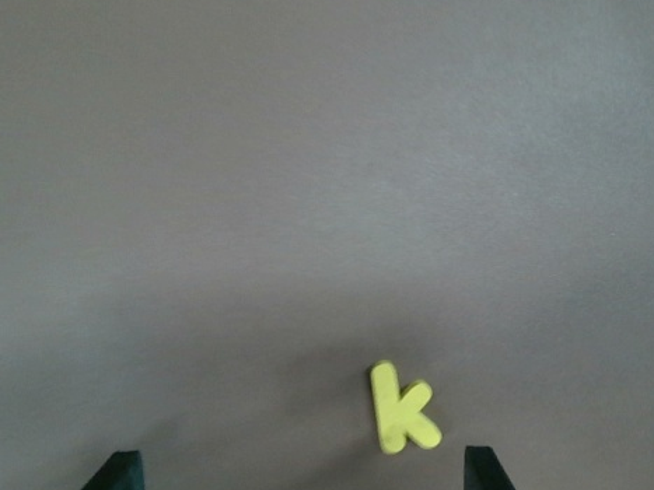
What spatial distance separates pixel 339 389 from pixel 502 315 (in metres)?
0.069

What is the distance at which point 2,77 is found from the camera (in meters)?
0.208

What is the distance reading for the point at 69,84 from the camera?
20.8 cm

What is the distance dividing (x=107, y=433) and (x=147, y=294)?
5.5 cm

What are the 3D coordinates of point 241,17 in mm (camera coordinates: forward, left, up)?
(208, 32, 87)

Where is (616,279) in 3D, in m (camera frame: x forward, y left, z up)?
(0.207, -0.113, -0.013)

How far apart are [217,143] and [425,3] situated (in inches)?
3.78

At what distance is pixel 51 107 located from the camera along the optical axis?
0.682ft

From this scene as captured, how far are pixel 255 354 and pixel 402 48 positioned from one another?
0.130 m

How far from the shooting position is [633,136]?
0.208 m

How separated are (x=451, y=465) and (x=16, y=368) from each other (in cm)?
17.1

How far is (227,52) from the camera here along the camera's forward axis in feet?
0.683

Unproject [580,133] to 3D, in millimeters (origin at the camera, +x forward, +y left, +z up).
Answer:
(208, -98, 43)

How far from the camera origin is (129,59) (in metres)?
0.208

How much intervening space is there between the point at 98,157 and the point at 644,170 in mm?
211

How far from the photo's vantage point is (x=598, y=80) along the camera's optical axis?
208mm

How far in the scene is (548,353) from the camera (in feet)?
0.678

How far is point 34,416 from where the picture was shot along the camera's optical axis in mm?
207
